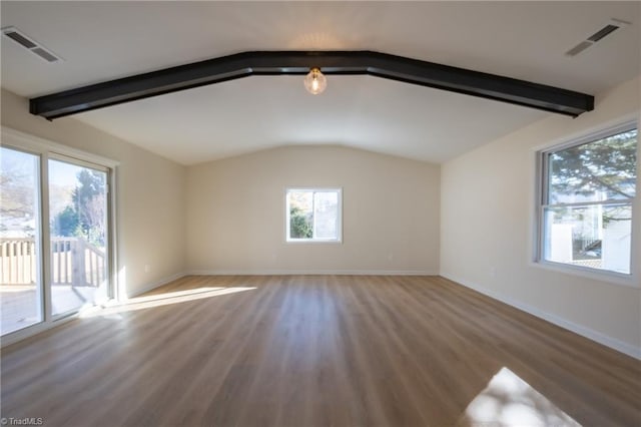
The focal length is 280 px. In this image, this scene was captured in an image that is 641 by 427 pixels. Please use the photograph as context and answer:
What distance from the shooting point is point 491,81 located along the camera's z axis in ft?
9.16

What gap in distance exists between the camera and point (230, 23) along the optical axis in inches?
86.0

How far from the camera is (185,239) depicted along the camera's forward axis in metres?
6.21

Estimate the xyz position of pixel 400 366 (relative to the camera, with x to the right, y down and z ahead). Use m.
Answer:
(0.66, 1.27, 2.35)

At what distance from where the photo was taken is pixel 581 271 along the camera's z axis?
3.07 metres

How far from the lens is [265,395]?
1966 millimetres

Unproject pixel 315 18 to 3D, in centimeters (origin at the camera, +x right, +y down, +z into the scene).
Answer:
(-3, -148, 215)

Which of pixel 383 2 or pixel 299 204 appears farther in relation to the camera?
pixel 299 204

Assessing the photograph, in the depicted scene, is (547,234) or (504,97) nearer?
(504,97)

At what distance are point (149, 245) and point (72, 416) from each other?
3578 millimetres

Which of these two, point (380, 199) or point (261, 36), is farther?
point (380, 199)

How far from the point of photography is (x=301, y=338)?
2.91 metres

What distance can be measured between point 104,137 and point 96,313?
2.39 m

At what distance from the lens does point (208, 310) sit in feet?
12.4

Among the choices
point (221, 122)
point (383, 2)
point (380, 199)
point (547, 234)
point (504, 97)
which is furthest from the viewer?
point (380, 199)

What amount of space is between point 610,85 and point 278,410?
4.05m

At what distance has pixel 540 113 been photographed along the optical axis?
11.3 ft

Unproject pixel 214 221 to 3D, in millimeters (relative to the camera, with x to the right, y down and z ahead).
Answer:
(-2331, 166, 6223)

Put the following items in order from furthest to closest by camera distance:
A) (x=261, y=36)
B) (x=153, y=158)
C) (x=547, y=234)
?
(x=153, y=158), (x=547, y=234), (x=261, y=36)

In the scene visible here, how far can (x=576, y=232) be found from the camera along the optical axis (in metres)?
3.23

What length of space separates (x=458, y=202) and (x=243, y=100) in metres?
4.33

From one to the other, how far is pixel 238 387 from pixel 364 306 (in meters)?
2.29

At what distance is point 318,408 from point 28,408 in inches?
74.2
